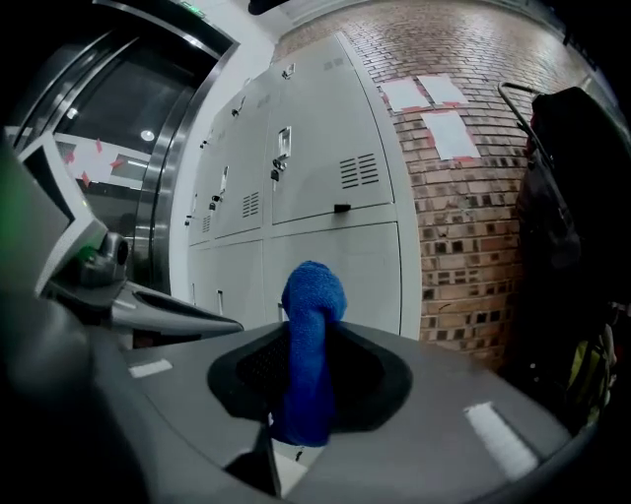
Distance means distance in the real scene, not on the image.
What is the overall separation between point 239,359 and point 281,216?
308 mm

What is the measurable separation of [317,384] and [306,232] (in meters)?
0.253

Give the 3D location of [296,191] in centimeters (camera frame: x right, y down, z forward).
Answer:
(-4.1, -12.6, 31.3)

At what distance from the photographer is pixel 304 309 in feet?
0.272

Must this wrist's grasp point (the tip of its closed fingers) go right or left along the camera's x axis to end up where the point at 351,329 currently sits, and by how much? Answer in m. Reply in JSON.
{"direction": "right", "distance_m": 0.029}

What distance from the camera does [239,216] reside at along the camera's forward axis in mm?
410

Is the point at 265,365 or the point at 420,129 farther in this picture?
the point at 420,129

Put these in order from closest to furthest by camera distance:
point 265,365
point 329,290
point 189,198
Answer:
1. point 265,365
2. point 329,290
3. point 189,198

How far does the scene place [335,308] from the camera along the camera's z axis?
0.090m

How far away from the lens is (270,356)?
6.8cm

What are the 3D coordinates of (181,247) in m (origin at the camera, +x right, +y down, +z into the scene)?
(-0.691, -0.007, 0.622)

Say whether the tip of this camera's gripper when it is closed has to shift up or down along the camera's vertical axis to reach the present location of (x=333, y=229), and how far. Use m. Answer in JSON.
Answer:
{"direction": "up", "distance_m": 0.088}

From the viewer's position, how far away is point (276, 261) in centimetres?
32.8

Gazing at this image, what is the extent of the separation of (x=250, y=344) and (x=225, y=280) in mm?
450

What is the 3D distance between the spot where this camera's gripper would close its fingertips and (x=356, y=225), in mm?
186

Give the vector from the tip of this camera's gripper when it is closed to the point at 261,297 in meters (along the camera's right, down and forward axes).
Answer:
(-0.125, 0.069, 0.242)

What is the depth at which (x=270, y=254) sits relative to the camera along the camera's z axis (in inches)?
13.30

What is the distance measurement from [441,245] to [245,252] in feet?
2.344

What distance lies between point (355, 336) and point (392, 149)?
293mm

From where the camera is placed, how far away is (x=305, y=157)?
12.12 inches

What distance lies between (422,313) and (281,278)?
0.599m

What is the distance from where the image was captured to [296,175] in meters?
0.316

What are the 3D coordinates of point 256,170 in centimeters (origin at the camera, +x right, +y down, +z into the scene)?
(-16.8, -22.7, 38.6)

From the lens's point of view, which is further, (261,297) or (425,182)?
(425,182)

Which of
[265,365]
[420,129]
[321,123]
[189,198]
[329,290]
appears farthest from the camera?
[189,198]

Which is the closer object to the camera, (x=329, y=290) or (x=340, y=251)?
(x=329, y=290)

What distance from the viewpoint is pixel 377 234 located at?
0.753 feet
